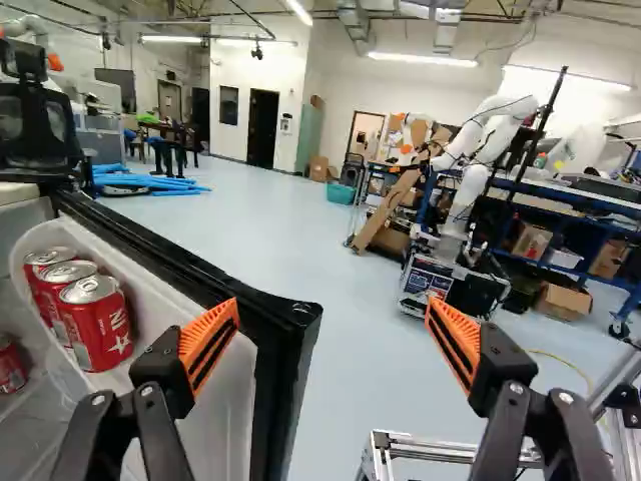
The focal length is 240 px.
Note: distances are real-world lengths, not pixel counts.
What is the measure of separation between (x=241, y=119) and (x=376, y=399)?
7497 millimetres

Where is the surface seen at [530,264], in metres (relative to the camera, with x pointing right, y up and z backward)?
(1.825, -0.130, -2.163)

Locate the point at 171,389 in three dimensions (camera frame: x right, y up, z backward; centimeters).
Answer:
(-7.4, -6.5, -11.1)

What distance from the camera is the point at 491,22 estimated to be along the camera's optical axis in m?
4.342

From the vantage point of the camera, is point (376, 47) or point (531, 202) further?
point (376, 47)

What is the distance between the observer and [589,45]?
328.6cm

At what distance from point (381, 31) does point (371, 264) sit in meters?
5.961

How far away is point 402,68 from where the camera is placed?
547.9cm

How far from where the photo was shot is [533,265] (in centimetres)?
216.5

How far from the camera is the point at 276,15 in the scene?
218.44 inches

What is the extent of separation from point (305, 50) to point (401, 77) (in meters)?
2.341

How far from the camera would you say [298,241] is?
2.506 meters

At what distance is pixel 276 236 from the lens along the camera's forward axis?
2.498 metres

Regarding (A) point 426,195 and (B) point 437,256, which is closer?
(B) point 437,256

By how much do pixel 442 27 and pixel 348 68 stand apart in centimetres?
241.5

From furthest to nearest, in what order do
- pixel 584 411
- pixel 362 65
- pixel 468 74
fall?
1. pixel 362 65
2. pixel 468 74
3. pixel 584 411

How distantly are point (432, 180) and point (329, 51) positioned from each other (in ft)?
19.218

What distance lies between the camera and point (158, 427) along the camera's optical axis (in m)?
0.089

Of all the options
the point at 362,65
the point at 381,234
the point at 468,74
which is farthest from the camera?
the point at 362,65

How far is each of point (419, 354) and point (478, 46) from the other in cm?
609.3

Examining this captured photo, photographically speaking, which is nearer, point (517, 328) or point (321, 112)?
point (517, 328)

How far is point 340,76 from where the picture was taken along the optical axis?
19.707 ft

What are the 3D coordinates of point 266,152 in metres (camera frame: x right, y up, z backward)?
(-1.790, 2.751, -6.785)
